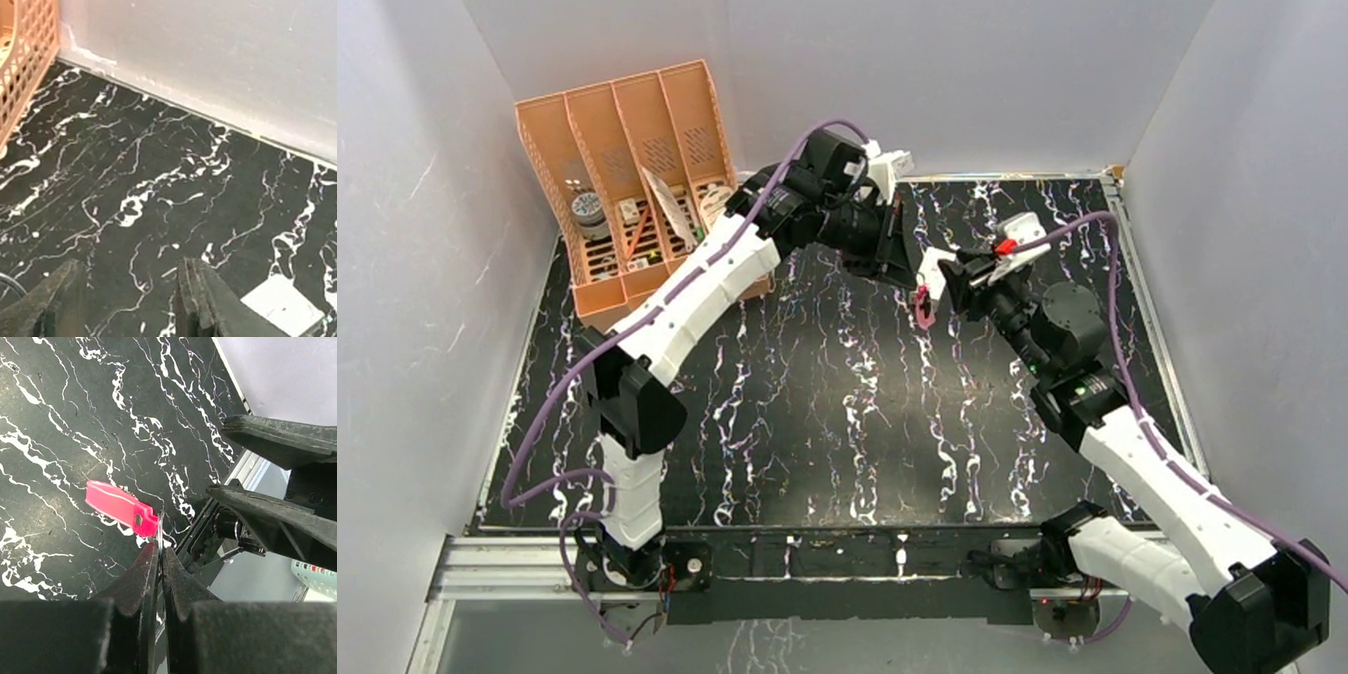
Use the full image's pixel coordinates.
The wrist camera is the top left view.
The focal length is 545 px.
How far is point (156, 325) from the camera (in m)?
0.470
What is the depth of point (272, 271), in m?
0.518
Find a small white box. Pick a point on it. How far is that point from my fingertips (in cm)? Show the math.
Where the fingertips would meet: pixel (130, 268), depth ~ 14.9 cm
Small white box: pixel (283, 306), depth ~ 45.1 cm
Ahead = object depth - fingertip depth = 45.1 - 14.9 = 30.2 cm
Right of the fingertips ~ 11.1 cm
Down from the fingertips ~ 6.6 cm
Straight-line distance = sqrt(ahead**2 + right**2 + down**2) = sqrt(30.2**2 + 11.1**2 + 6.6**2) = 32.8 cm
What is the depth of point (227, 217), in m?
0.560
